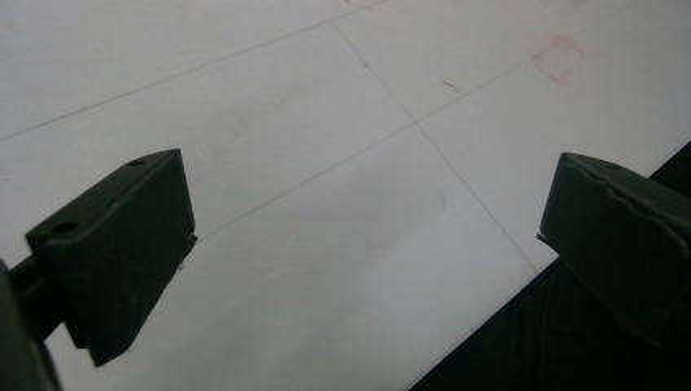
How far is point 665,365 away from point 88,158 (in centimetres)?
30.1

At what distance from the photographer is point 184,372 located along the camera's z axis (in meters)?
0.139

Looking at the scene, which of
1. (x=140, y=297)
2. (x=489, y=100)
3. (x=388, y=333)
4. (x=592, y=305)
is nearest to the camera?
(x=140, y=297)

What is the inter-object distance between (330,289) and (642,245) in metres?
0.122

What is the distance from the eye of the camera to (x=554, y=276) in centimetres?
18.5

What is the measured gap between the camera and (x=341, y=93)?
0.687ft

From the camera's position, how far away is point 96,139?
17.2 centimetres

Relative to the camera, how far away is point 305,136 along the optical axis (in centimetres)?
19.4

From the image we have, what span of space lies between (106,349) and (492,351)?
159 millimetres

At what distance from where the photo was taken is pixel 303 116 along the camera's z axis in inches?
7.80

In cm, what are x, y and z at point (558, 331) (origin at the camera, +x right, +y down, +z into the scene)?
(10.6, 6.8, 17.4)

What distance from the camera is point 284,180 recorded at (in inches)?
7.12

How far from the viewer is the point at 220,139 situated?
18.4 cm

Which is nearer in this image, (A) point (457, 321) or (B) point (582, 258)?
(B) point (582, 258)

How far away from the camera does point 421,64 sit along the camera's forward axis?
0.230 m

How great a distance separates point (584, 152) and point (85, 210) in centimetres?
25.9

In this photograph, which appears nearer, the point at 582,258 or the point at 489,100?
the point at 582,258

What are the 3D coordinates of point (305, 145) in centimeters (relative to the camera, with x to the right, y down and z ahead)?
(-2.1, -2.7, 19.1)

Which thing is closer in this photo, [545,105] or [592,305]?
[592,305]

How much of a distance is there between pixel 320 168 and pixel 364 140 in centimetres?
3.1

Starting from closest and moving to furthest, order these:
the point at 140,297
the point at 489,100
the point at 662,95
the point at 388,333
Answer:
the point at 140,297 < the point at 388,333 < the point at 489,100 < the point at 662,95

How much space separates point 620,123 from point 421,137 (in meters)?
0.148

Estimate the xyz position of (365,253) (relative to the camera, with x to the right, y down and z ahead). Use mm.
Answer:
(11, 29, 173)
